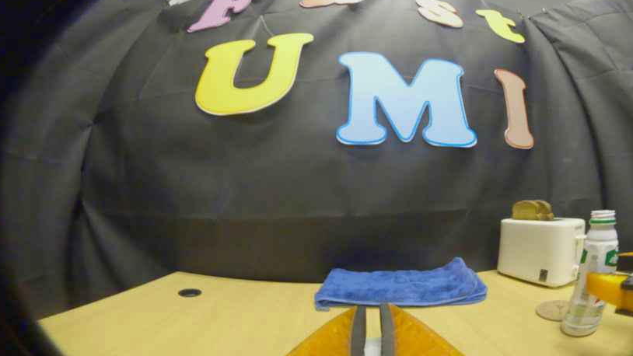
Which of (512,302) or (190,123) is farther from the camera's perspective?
(190,123)

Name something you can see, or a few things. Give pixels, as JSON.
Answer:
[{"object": "teapot lid", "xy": [372, 351]}]

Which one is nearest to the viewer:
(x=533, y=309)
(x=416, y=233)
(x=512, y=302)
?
(x=533, y=309)

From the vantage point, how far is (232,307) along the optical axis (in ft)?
1.37

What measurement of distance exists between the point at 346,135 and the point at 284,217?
0.894 ft

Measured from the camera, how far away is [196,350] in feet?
0.80

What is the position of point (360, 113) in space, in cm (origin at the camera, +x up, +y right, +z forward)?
(19.1, 10.7, 61.2)

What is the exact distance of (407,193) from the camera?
1.892 ft

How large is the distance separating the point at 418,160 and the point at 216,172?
523 mm

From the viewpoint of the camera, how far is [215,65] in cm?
67.2

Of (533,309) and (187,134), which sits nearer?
(533,309)

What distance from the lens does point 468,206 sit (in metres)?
0.56

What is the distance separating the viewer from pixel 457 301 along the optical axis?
369 millimetres

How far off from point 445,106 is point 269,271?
702 mm

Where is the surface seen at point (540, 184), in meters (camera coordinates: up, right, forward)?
(-0.004, 0.699, 0.550)

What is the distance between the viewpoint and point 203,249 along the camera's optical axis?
24.26 inches

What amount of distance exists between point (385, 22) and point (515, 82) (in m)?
0.53

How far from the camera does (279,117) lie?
62.8 centimetres
